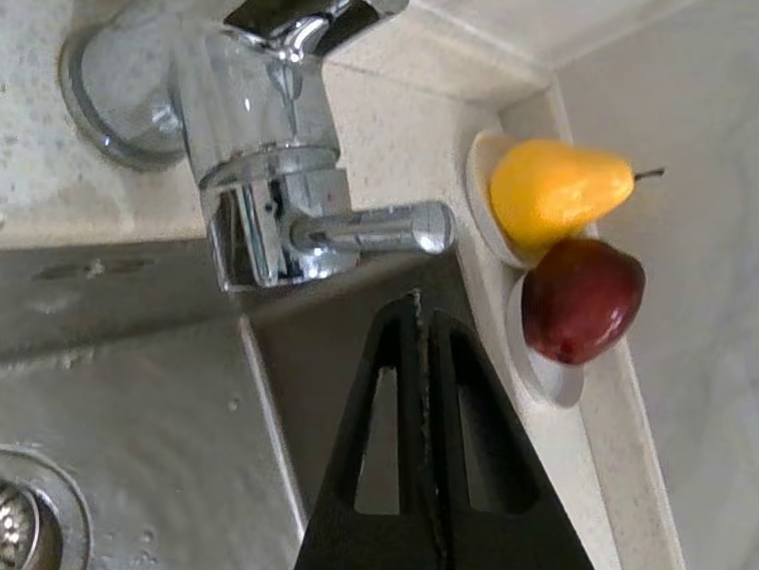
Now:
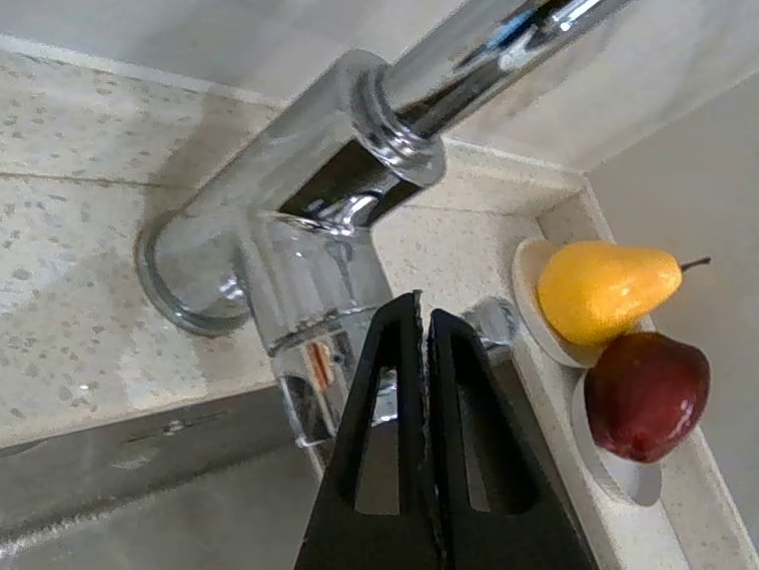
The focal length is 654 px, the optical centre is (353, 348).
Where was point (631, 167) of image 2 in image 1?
[602, 68]
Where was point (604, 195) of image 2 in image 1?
[570, 96]
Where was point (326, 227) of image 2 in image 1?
[274, 48]
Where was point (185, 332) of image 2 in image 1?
[111, 160]
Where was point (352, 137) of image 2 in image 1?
out of view
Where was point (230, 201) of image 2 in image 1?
[168, 9]
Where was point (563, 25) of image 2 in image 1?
out of view
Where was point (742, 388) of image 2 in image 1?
[671, 305]
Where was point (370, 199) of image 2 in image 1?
[323, 22]
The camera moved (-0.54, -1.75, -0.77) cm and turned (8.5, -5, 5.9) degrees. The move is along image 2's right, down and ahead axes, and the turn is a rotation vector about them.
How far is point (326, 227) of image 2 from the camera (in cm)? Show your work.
Match in image 1: (274, 48)
Lens distortion: small
Without the rotation = (274, 48) rotated by (-8.5, 5, -5.9) degrees = (310, 167)
Disparity in y = 167 - 227 = -60 px
Pixels from centre = 167 - 348 = -181 px
Depth = (focal length * move down - pixels from centre * move ahead) / disparity = (654 * (-1.75) - (-181) * (-0.77)) / (-60) = (-1144.5 - 139.37) / (-60) = -1283.87 / (-60) = 21.4 cm
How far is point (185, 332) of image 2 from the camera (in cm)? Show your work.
Match in image 1: (111, 160)
Lens distortion: small
Without the rotation = (111, 160) rotated by (-8.5, 5, -5.9) degrees = (168, 286)
Disparity in y = 286 - 332 = -46 px
Pixels from centre = 286 - 348 = -62 px
Depth = (focal length * move down - pixels from centre * move ahead) / disparity = (654 * (-1.75) - (-62) * (-0.77)) / (-46) = (-1144.5 - 47.74) / (-46) = -1192.24 / (-46) = 25.9 cm
